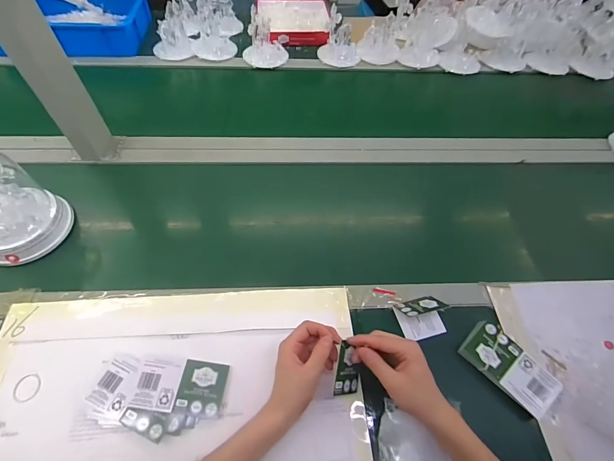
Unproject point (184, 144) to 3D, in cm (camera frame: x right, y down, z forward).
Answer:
(-29.6, -20.8, 78.2)

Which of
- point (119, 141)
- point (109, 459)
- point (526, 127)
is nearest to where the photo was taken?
point (109, 459)

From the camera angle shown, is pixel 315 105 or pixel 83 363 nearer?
pixel 83 363

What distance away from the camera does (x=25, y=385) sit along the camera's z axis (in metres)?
0.462

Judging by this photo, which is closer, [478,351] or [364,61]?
[478,351]

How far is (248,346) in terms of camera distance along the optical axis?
49.3 cm

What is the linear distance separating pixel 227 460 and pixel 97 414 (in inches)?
7.68

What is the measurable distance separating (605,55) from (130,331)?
145.5 centimetres

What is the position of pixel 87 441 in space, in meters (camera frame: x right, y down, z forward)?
(-0.289, 0.278, 0.429)

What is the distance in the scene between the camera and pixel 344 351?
436 millimetres

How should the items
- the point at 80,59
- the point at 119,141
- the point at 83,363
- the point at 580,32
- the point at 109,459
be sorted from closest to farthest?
the point at 109,459
the point at 83,363
the point at 119,141
the point at 80,59
the point at 580,32

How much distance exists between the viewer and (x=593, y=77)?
95.6 centimetres

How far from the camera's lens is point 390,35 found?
937mm

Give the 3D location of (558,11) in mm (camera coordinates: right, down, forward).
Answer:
(766, -666, 987)

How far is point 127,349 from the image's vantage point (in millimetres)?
484

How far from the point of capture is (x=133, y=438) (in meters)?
0.430

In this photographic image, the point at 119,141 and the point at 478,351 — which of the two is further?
the point at 119,141

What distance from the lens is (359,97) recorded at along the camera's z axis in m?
1.065

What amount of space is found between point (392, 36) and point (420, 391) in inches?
36.97

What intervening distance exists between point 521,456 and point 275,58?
1.025 m

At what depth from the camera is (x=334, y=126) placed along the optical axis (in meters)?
1.129

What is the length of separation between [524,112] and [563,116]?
0.143 meters

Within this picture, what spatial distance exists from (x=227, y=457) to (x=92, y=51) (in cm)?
104.1
